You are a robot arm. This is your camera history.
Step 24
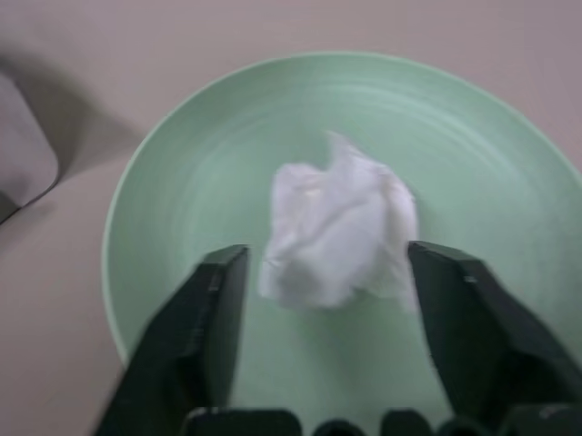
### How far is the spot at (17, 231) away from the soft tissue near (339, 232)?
15.1 cm

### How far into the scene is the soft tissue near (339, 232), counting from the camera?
13.4 cm

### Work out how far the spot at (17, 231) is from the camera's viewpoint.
16.7 cm

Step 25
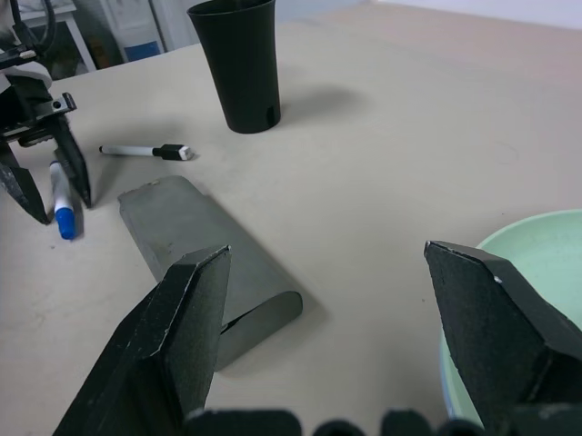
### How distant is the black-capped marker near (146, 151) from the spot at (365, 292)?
25.1 cm

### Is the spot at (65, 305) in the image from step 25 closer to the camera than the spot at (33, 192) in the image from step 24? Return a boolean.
False

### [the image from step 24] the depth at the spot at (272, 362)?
13.4 cm

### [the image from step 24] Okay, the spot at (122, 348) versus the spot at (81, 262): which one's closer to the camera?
The spot at (122, 348)

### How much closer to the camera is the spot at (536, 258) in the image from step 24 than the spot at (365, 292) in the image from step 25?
4.4 cm

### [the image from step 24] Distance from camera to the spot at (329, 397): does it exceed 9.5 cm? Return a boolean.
True

